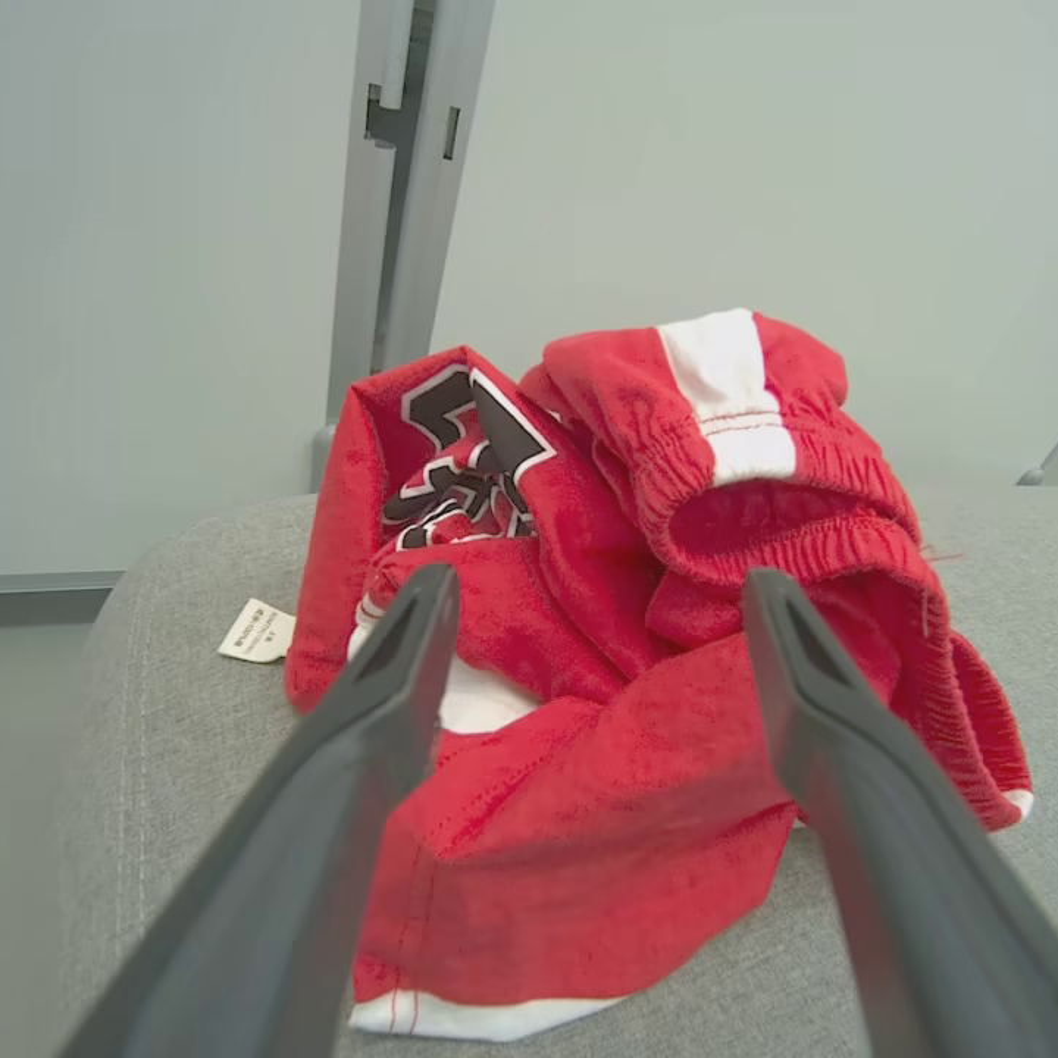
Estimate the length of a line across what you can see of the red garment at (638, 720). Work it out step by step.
Real span ≈ 17.4 cm
Opposite edges: (525, 378), (710, 935)
Span in pixels = √((710 - 525)² + (935 - 378)²) = 587 px
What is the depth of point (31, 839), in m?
0.51
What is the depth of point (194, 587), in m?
0.31
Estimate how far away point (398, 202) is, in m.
0.54
